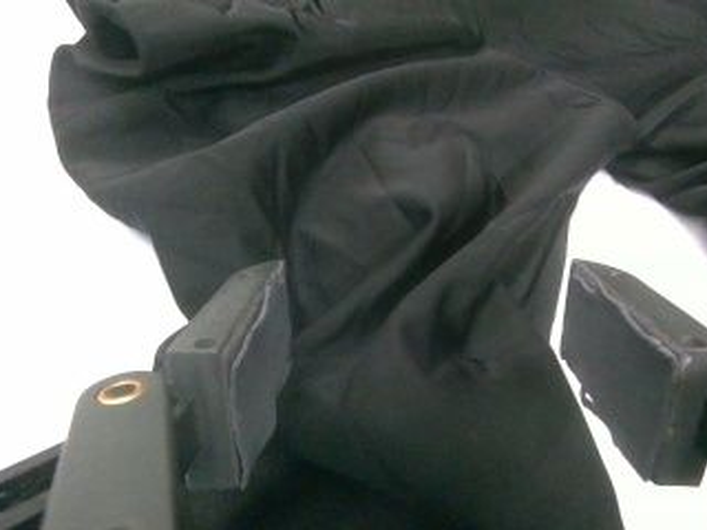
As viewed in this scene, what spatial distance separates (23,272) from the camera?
0.14 meters

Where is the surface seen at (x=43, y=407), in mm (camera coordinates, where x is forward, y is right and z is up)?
(118, -74, -34)

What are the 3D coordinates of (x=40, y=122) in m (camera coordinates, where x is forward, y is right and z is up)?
(0.165, -0.105, 0.048)

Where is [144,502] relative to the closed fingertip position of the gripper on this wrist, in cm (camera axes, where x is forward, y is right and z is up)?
(-6.3, -3.8, -1.8)

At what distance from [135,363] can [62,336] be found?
22mm

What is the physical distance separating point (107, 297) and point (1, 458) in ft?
0.14

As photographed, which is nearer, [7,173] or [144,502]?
[144,502]

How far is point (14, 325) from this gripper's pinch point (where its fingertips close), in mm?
106

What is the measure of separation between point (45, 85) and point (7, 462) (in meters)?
0.13

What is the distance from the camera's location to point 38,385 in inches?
4.74

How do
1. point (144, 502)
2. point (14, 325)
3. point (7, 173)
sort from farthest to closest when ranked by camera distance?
point (7, 173) > point (14, 325) > point (144, 502)

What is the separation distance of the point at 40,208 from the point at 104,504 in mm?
126

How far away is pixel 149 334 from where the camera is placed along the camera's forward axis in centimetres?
11.8

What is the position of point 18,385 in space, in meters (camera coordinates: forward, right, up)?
(0.120, -0.081, -0.029)

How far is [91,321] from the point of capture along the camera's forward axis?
0.429ft

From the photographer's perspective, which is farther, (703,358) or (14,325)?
(14,325)

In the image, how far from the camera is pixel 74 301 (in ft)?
0.44

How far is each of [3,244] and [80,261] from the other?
2.2 centimetres

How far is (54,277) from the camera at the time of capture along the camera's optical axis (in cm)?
13.6

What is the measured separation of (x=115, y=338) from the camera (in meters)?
0.13

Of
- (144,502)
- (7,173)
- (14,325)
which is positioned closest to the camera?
(144,502)

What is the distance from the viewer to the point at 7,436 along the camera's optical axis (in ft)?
0.37

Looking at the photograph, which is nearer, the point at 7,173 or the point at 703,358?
the point at 703,358

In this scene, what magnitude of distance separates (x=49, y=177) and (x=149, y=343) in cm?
7.0

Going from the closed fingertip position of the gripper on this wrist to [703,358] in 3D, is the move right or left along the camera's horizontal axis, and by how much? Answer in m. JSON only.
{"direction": "right", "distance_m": 0.031}

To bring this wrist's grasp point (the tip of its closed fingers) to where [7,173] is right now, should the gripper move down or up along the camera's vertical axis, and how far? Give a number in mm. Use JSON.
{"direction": "up", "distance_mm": 35}

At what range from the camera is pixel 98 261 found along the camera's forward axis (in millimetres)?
139
